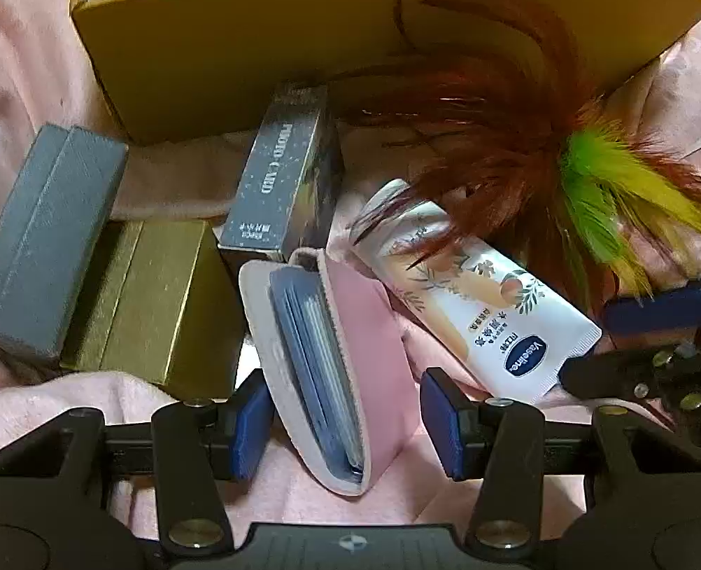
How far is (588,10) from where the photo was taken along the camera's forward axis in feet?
0.634

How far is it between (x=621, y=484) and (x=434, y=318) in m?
0.146

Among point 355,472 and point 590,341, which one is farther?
point 590,341

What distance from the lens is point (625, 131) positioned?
0.269 m

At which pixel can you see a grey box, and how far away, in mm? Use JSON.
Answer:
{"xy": [47, 230], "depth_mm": 141}

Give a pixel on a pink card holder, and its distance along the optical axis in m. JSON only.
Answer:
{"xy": [335, 370], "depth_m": 0.145}

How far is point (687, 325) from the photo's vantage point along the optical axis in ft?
0.592

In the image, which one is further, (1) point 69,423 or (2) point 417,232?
(2) point 417,232

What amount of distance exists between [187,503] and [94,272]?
0.125 metres

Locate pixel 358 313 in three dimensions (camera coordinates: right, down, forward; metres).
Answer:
(0.002, 0.009, 0.158)

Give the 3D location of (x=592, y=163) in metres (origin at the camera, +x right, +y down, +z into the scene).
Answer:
(0.099, -0.049, 0.193)

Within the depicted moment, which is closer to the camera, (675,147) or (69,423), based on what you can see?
(69,423)

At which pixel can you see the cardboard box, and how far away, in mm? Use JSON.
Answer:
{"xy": [384, 42], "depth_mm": 197}

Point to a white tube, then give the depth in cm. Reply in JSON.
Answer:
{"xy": [478, 296], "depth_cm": 20.0}

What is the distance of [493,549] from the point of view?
5.9cm

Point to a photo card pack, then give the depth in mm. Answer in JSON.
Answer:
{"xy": [285, 175], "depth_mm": 190}

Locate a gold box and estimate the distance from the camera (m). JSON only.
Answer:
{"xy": [153, 307], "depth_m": 0.161}

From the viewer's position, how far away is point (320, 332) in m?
0.148

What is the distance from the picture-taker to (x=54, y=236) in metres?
0.141

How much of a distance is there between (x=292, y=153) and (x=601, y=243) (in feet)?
0.422

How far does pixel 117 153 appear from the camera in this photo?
15.8 cm

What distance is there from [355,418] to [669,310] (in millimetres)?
136

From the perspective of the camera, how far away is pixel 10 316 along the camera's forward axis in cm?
12.8
